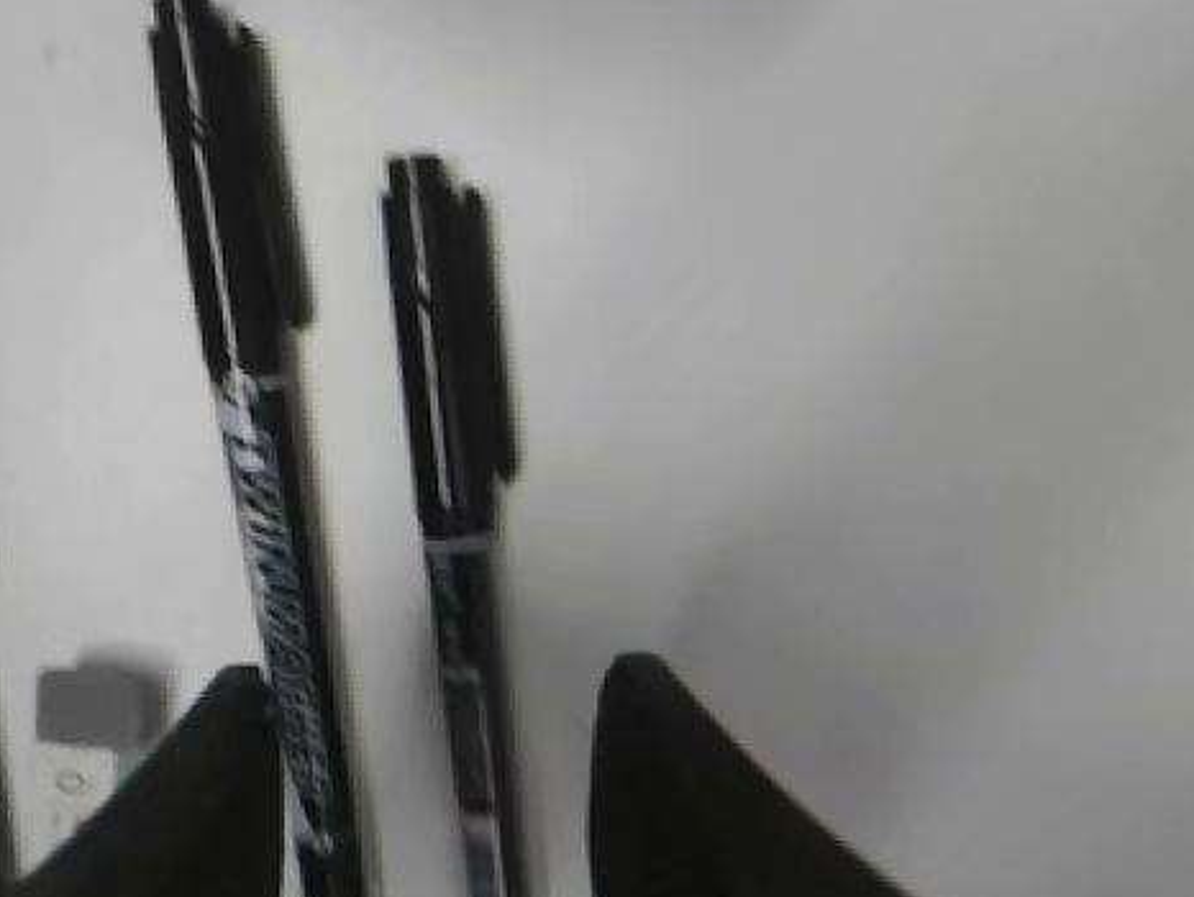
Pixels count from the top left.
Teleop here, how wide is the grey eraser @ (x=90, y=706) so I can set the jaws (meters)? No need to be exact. 0.01m
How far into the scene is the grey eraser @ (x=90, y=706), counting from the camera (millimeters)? 166mm
